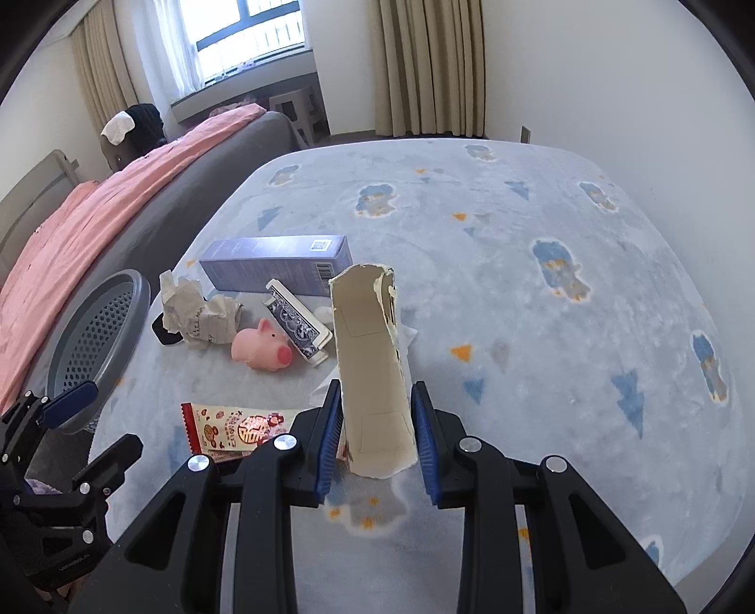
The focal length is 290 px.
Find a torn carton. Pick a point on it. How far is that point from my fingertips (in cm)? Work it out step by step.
Where the fingertips would meet: pixel (380, 396), depth: about 12.9 cm
Torn carton: pixel (373, 364), depth: about 10.7 cm
Forward = object depth - fingertip depth = 10.7 - 12.9 = -2.2 cm
Right of the fingertips: about -0.3 cm
Down from the fingertips: about -1.9 cm
Straight-line distance = sqrt(forward^2 + right^2 + down^2) = sqrt((-2.2)^2 + (-0.3)^2 + (-1.9)^2) = 2.9 cm
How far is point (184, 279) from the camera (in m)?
0.179
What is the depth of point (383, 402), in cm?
10.2
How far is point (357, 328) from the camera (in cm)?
11.1
